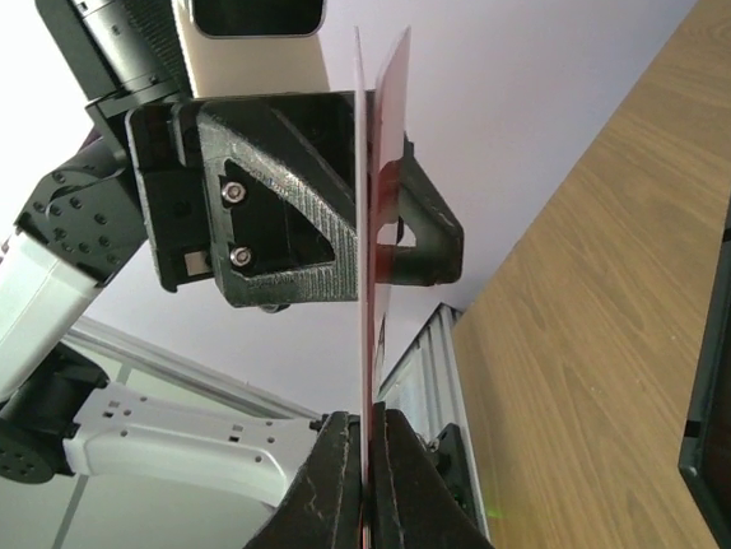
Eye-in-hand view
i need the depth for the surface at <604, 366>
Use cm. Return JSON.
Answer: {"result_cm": 37.0}
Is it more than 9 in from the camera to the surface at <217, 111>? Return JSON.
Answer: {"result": false}
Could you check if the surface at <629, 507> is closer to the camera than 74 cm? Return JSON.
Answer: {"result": true}
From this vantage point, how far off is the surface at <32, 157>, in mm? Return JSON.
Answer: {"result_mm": 600}
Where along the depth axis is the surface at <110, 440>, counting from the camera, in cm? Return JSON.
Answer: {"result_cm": 38.7}
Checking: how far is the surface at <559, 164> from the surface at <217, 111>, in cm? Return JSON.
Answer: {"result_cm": 53.2}
